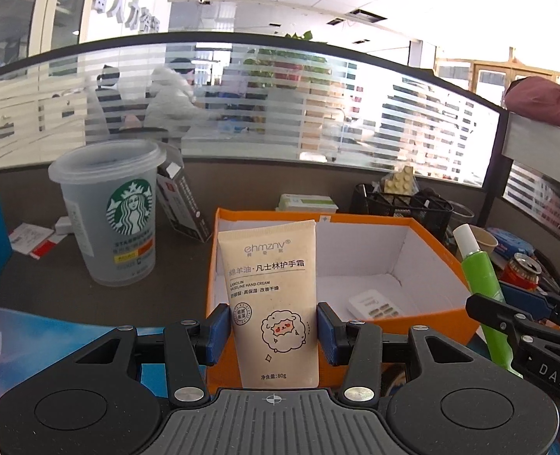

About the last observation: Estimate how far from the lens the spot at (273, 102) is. Approx. 46 centimeters
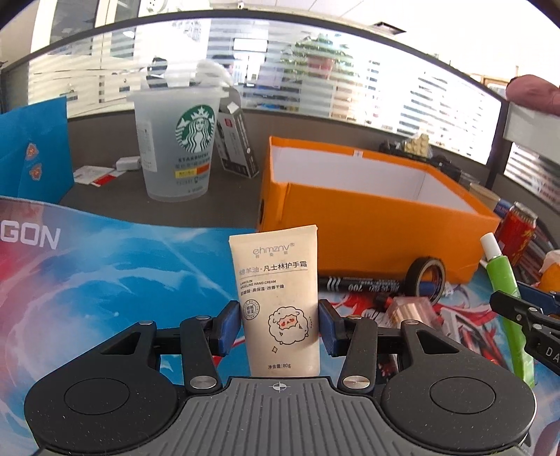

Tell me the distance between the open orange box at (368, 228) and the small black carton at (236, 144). Approx. 30 centimeters
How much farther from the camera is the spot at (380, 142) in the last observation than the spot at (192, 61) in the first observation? 13 centimeters
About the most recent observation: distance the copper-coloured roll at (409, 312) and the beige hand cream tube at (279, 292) Approx. 13 centimeters
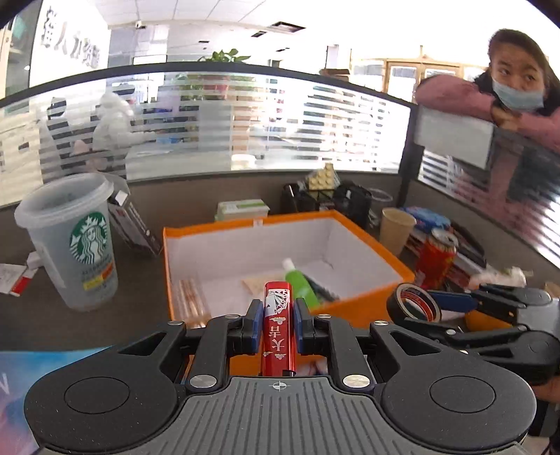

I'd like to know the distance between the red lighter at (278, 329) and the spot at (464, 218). Approx. 66 centimeters
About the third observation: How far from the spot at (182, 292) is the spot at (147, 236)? Approx. 15 centimeters
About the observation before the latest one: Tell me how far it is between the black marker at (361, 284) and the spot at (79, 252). Approx. 33 centimeters
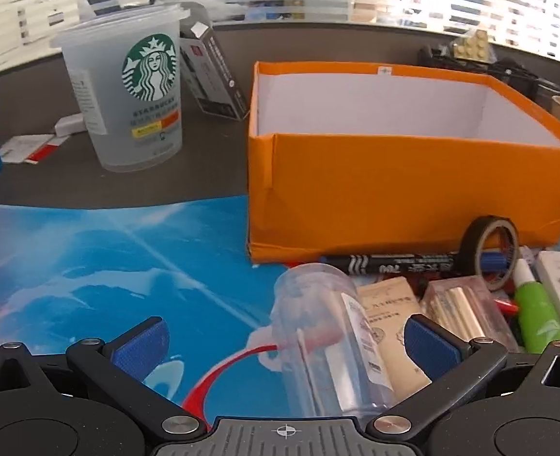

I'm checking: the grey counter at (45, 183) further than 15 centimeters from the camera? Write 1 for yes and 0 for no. 1
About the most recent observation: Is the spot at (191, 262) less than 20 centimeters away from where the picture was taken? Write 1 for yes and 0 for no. 0
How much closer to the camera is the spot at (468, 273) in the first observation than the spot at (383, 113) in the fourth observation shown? 21 centimeters
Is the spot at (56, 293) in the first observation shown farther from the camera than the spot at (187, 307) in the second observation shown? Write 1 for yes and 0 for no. 1
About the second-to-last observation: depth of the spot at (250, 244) Approx. 41 centimeters
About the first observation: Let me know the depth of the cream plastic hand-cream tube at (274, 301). Approx. 14 centimeters
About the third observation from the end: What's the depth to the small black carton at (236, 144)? Approx. 44 centimeters
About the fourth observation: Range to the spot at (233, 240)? Approx. 29 centimeters
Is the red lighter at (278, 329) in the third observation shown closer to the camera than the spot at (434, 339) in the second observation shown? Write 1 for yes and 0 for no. 0
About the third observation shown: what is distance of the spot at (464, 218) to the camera Approx. 55 centimeters
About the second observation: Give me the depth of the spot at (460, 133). Approx. 52 centimeters
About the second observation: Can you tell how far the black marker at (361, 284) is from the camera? Approx. 25 centimeters
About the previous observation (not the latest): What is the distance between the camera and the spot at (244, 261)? Approx. 42 centimeters
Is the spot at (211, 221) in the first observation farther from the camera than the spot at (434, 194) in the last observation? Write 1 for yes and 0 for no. 1
